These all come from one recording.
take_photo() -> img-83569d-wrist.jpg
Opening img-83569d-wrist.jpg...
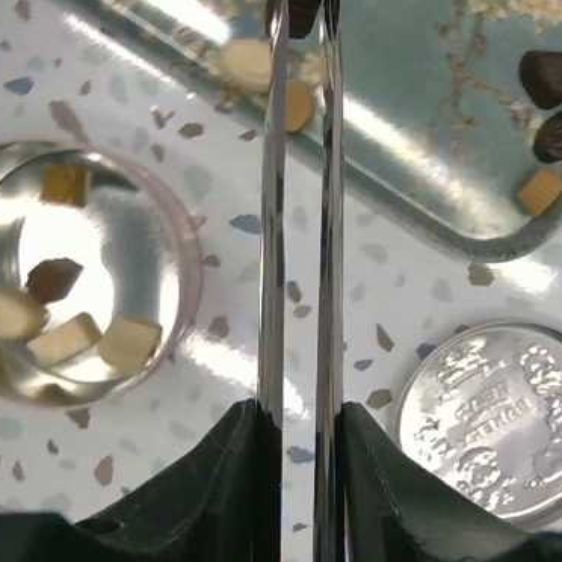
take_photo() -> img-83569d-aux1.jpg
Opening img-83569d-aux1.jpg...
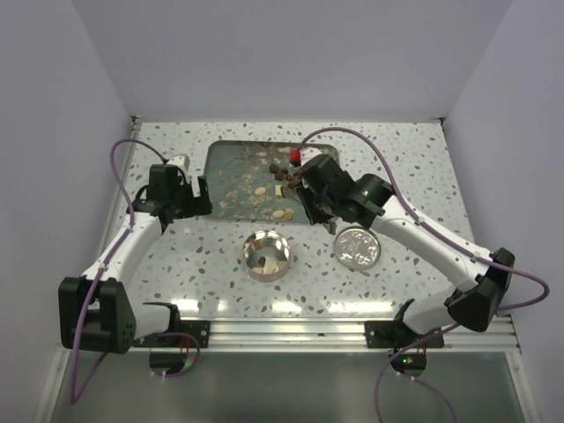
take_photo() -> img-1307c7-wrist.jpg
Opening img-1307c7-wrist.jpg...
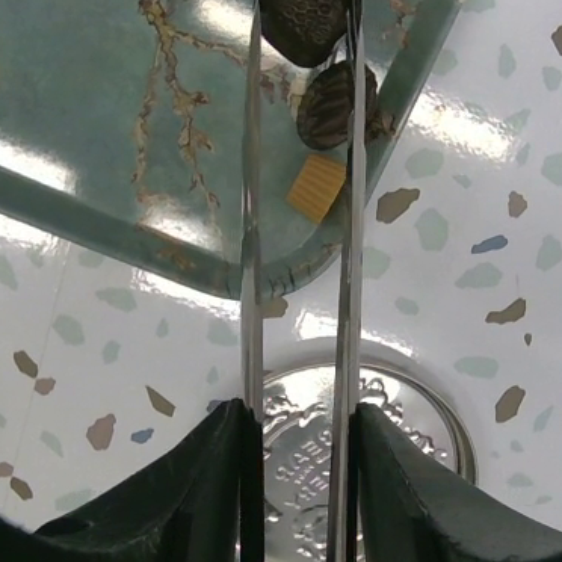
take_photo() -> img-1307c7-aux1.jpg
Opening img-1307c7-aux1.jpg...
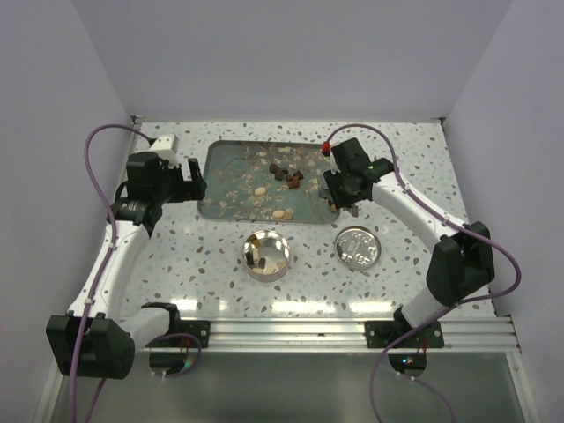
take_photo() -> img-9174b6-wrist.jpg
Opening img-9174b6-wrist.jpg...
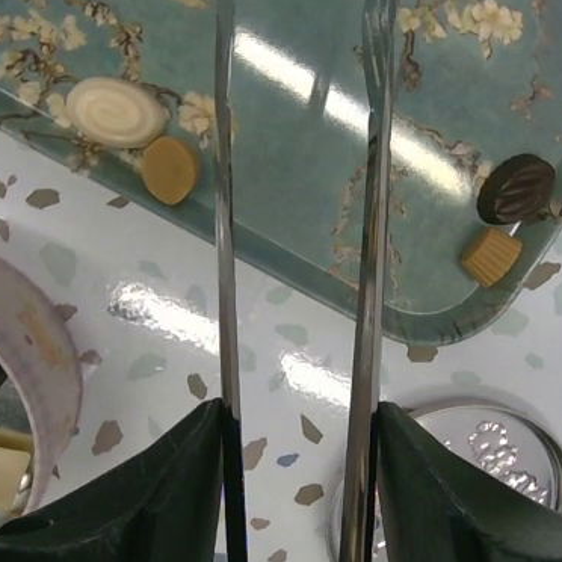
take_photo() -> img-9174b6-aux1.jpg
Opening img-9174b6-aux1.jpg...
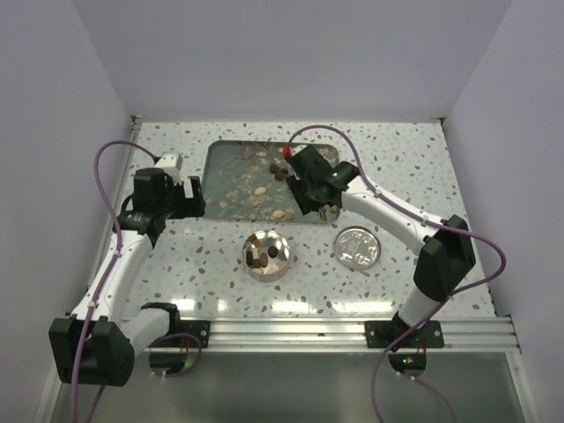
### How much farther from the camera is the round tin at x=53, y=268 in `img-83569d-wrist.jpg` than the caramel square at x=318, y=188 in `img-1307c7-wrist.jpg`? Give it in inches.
4.4 in

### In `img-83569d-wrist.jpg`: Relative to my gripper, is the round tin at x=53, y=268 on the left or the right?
left

